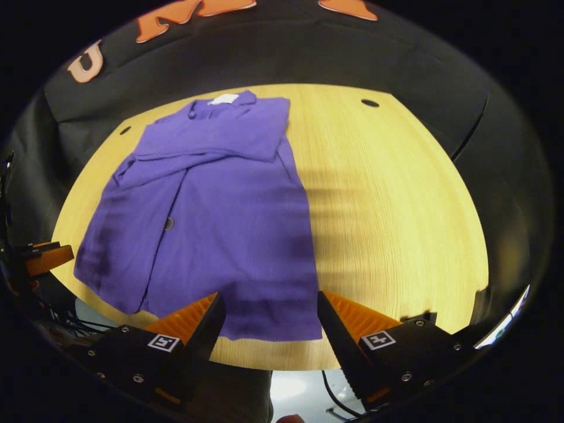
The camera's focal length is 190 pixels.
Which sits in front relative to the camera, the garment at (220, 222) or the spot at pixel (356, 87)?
Looks like the garment at (220, 222).
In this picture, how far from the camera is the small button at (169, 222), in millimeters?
226 millimeters, roughly.
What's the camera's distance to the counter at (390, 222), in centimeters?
Looks like 22.6 centimeters.
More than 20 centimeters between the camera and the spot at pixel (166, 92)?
yes
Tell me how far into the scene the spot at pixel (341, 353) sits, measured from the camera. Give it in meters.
Roughly 0.076 meters from the viewpoint.
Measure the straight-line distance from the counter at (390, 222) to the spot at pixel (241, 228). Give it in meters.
Approximately 0.197 meters.
